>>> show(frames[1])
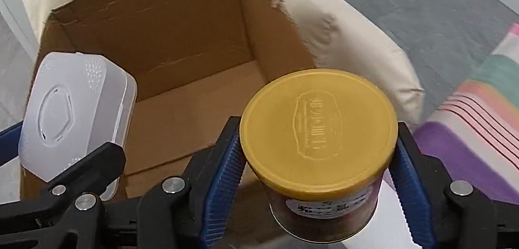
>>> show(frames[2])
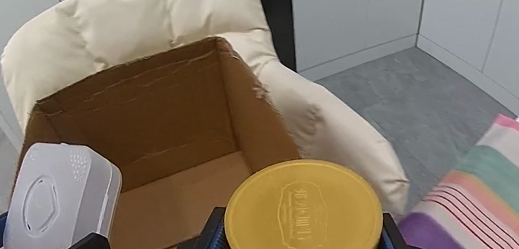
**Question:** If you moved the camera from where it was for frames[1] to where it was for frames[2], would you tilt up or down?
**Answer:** Up.

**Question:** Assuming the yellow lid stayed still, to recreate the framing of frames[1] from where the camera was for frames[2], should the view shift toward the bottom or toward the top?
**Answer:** Toward the bottom.

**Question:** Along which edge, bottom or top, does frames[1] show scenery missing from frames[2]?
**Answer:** Bottom.

